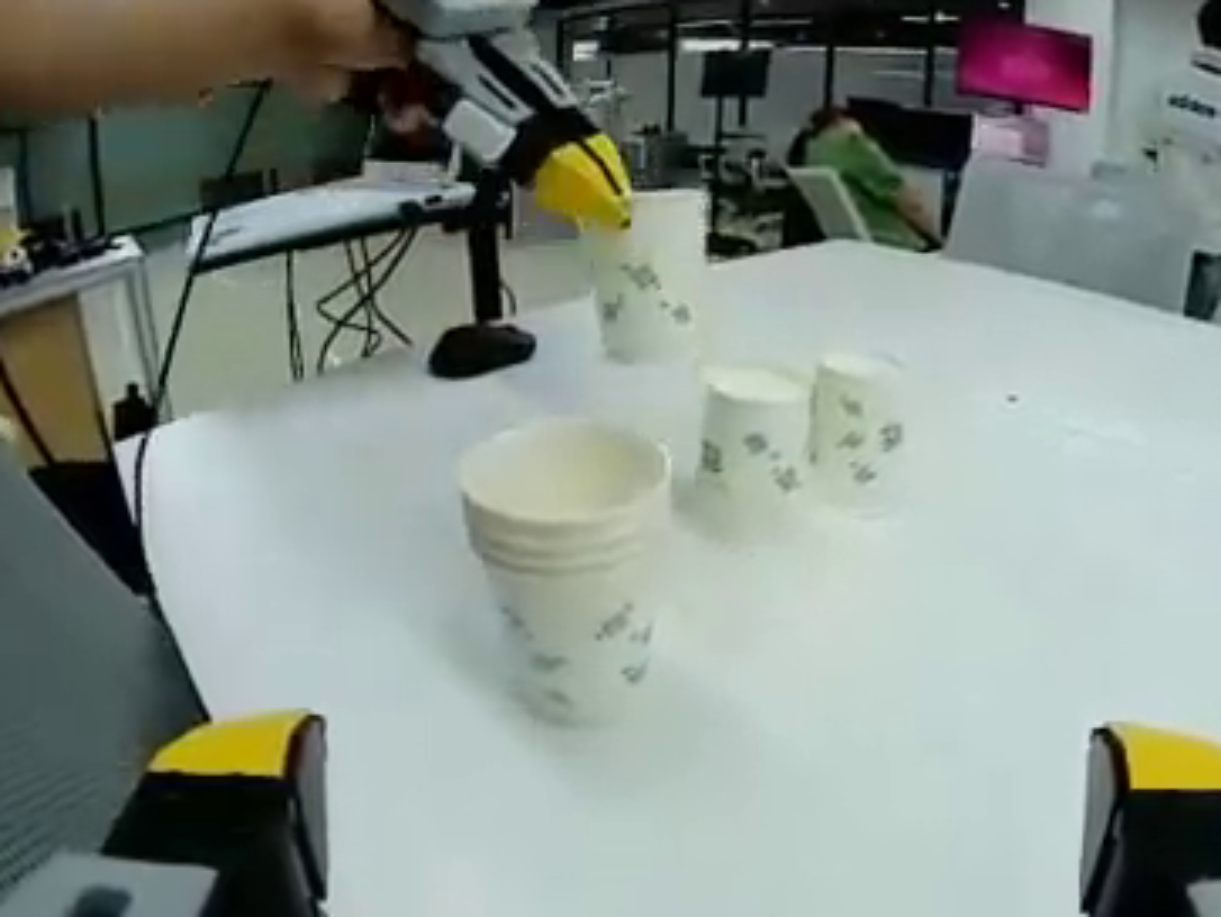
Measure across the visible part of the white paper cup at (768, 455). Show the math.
Physical size: about 5.3 cm
Edge pixels: (704, 447), (805, 460)
Size in pixels = sqrt((805 - 704)^2 + (460 - 447)^2) = 102 px
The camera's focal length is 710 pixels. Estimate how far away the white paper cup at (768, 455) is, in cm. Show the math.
Depth = focal length * physical size / size in pixels = 710 * 5.3 / 102 = 36.9 cm
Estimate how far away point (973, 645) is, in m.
0.304
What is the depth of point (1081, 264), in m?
1.059
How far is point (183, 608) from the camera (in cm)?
29.1
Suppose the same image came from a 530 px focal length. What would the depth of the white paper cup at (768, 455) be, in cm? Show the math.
Depth = focal length * physical size / size in pixels = 530 * 5.3 / 102 = 27.5 cm
